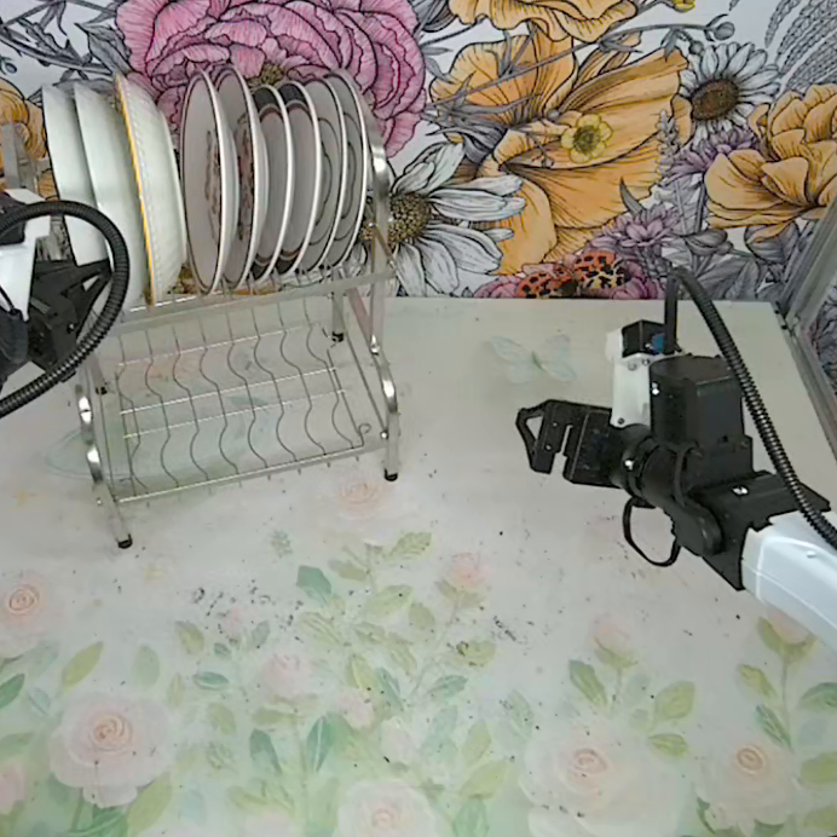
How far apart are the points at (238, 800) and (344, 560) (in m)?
0.268
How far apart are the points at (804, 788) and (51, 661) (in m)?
0.728
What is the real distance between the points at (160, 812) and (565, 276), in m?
0.831
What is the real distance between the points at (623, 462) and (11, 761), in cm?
62.0
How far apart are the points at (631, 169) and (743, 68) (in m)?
0.161
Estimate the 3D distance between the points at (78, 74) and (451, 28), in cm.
41.2
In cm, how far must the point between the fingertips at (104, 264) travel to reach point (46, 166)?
9.6
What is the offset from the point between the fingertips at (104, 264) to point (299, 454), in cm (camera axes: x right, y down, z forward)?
15.6, 17.7, 25.3
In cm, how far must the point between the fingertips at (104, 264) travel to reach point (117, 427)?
34.8
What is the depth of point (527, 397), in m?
1.111
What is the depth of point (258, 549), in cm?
100.4
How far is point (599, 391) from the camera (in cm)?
111.9
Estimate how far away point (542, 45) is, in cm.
99.8
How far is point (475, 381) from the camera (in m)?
1.174
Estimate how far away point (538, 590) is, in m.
0.982
